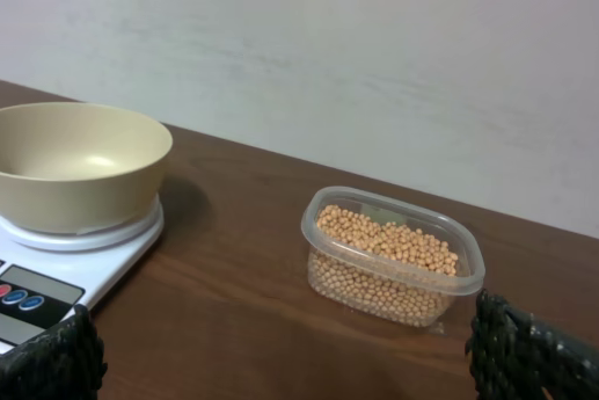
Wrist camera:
**Question:** Does the bowl at [63, 160] appear on the left or right relative to the tool tip?
A. right B. left
**Answer:** B

**Question:** How big is the gap between the gripper tips and the white scale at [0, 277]?
A. 16.3 inches B. 5.3 inches C. 7.7 inches D. 11.2 inches
**Answer:** D

**Question:** how far ahead of the gripper tips is the bowl at [63, 160] along its axis
A. 11.9 inches B. 3.1 inches C. 6.0 inches D. 23.3 inches
**Answer:** A

